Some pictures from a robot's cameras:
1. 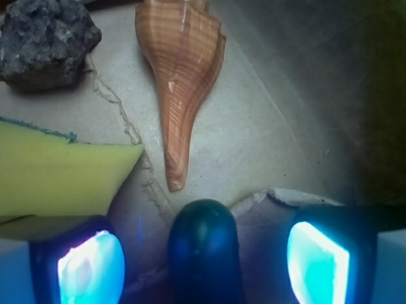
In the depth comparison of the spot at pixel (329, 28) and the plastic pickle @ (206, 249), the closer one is the plastic pickle @ (206, 249).
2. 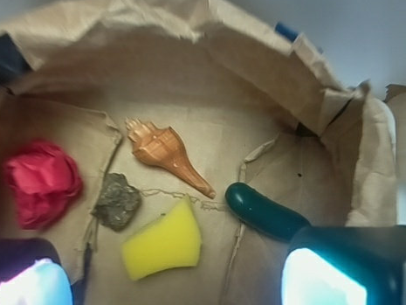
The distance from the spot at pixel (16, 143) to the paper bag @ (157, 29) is 15.1 cm.
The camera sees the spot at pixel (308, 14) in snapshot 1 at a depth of 8.9 cm.
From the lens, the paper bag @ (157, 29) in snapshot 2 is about 15.0 cm away.
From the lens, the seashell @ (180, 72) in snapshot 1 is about 7.3 cm away.
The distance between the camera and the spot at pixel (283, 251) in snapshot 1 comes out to 9.1 cm.
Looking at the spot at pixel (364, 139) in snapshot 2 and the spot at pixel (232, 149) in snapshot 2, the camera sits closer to the spot at pixel (364, 139) in snapshot 2.
